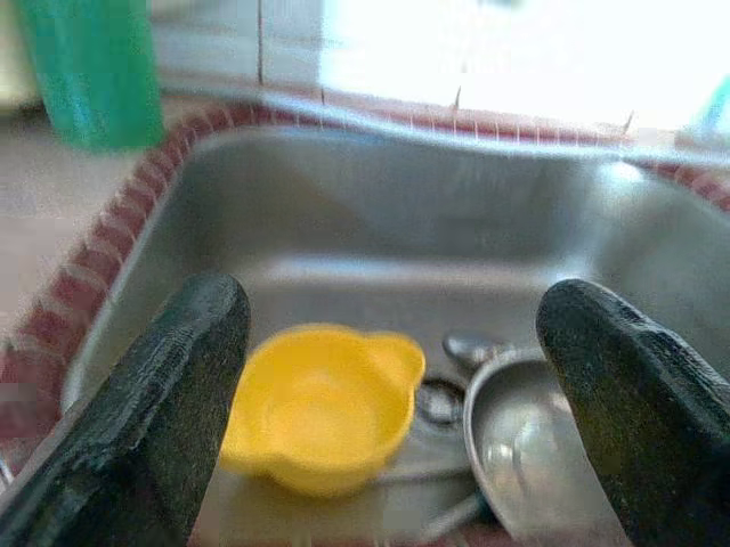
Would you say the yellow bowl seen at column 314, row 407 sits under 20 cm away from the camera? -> no
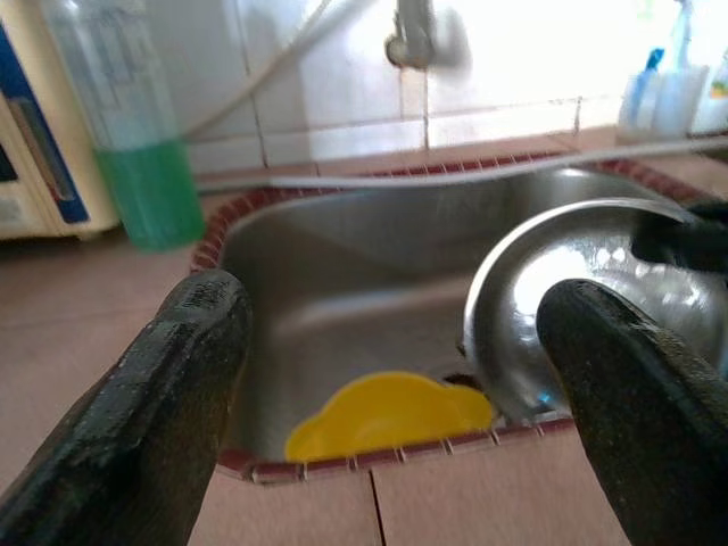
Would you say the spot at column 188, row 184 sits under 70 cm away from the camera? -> yes
